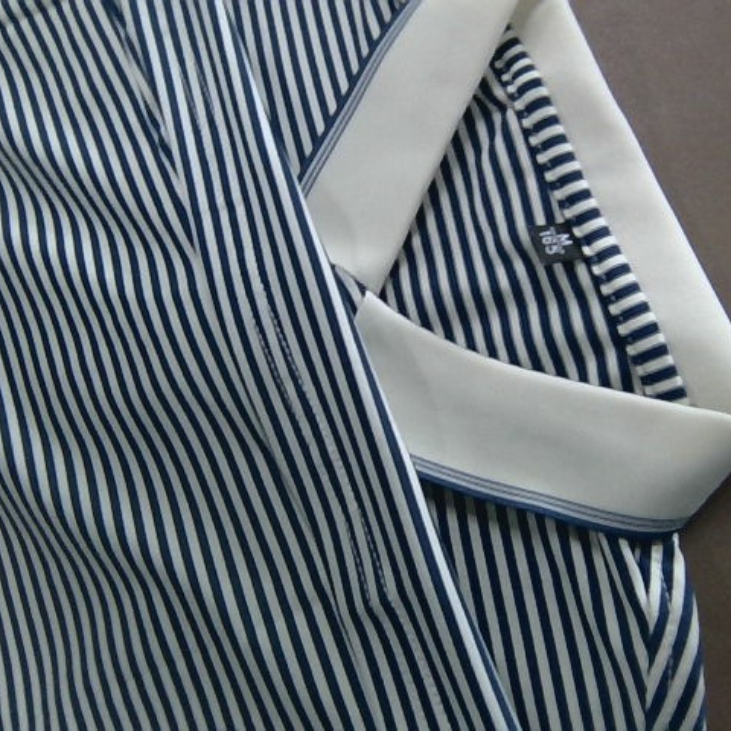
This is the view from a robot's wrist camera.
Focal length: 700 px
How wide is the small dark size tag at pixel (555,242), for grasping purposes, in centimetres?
That'd be about 1.3cm.

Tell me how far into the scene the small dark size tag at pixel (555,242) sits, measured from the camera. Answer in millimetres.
The small dark size tag at pixel (555,242) sits about 219mm away.

